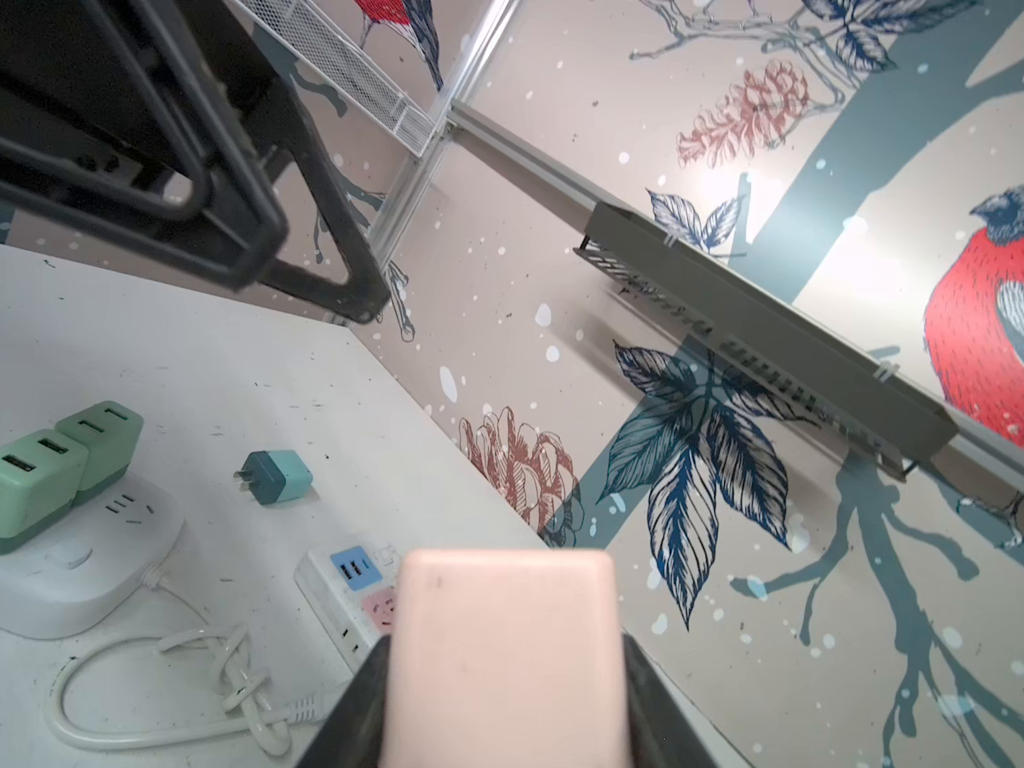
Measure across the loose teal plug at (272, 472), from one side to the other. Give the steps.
Actual size ~ 4.4 cm
Edges: (267, 451), (279, 501)
Apparent size = sqrt((279 - 267)**2 + (501 - 451)**2) = 51 px
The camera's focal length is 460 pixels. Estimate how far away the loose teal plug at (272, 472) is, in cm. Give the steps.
Depth = focal length * actual size / apparent size = 460 * 4.4 / 51 = 39.7 cm
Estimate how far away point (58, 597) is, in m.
0.230
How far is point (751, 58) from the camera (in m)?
0.618
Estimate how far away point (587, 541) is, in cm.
67.7
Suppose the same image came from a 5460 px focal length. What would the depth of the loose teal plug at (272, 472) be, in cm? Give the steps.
Depth = focal length * actual size / apparent size = 5460 * 4.4 / 51 = 471.1 cm
